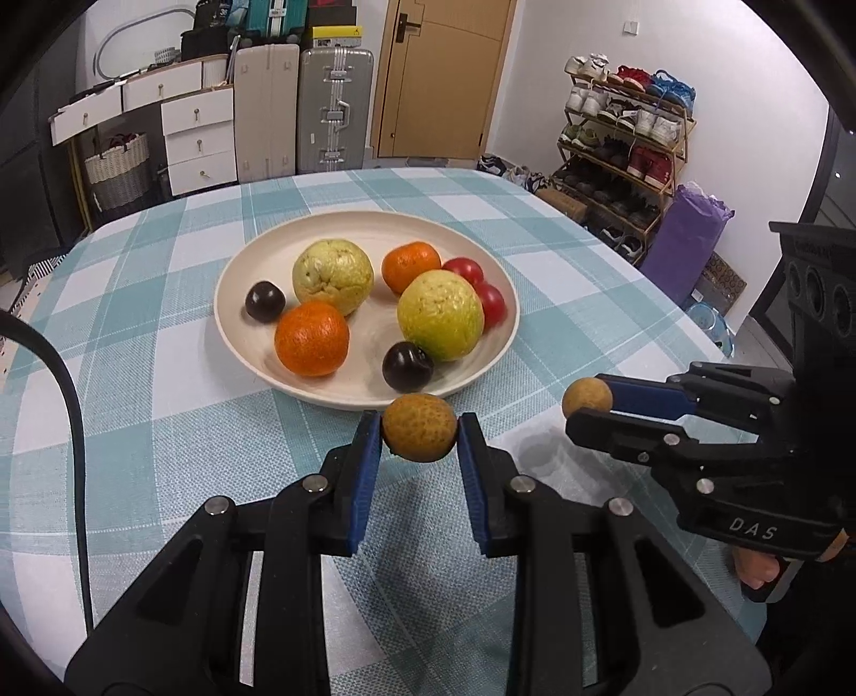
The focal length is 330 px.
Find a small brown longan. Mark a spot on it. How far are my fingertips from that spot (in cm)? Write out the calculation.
Where the fingertips would meet: pixel (418, 421), depth ≈ 13.1 cm
Small brown longan: pixel (420, 435), depth ≈ 11.2 cm
Ahead = object depth − fingertip depth = 11.2 − 13.1 = -1.9 cm
Right of the fingertips ≈ 0.1 cm
Down from the fingertips ≈ 0.0 cm
Distance = √(ahead² + right² + down²) = √((-1.9)² + 0.1² + 0.0²) = 1.9 cm
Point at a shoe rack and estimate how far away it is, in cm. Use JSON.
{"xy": [621, 145], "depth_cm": 123.1}
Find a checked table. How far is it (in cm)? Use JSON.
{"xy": [161, 375], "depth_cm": 15.7}
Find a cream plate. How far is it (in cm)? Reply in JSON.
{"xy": [236, 300], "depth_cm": 19.1}
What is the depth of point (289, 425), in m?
0.155
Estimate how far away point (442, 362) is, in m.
0.190
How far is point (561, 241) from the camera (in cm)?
36.1
